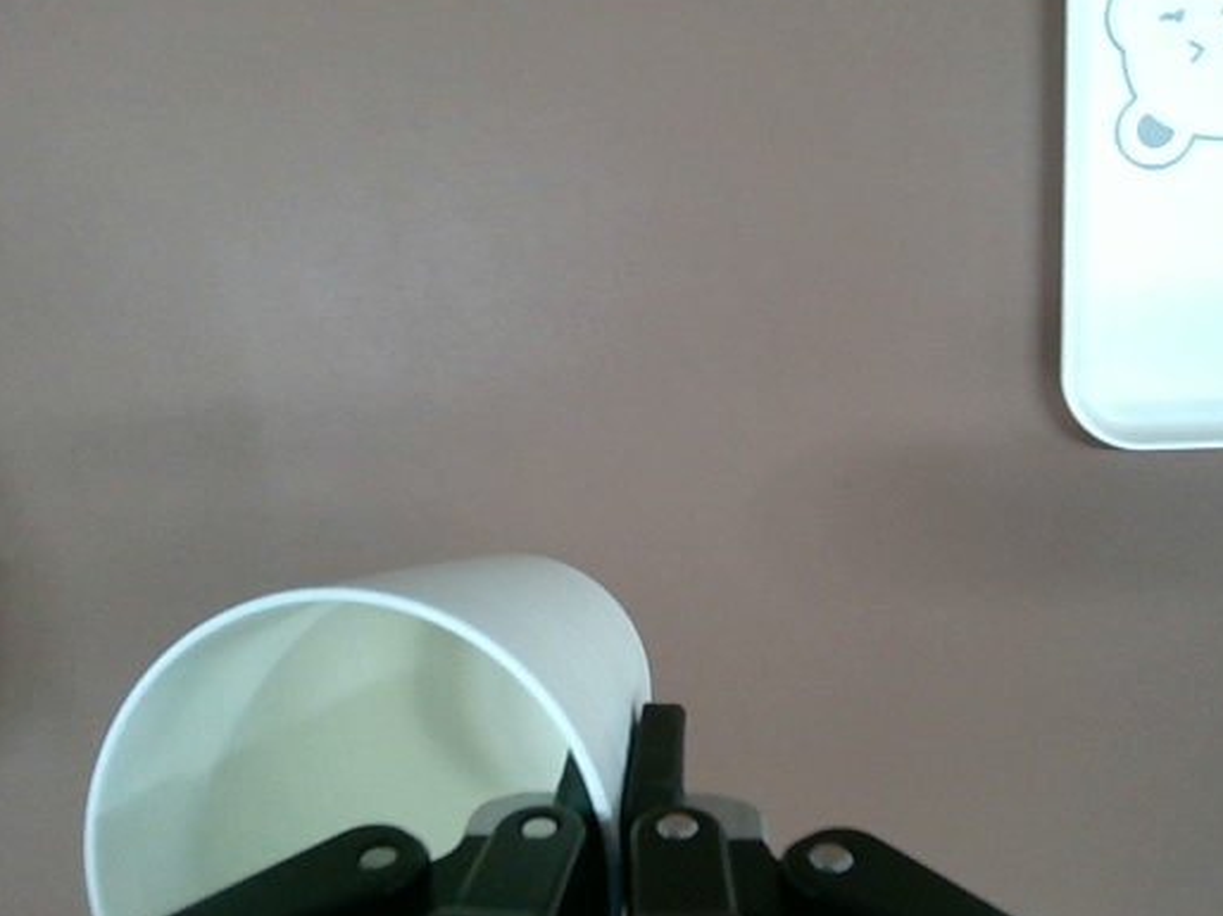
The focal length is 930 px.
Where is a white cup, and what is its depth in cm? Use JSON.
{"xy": [403, 698], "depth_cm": 19.8}
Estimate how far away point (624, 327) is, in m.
0.421
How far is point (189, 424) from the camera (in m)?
0.456
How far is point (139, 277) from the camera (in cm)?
44.7
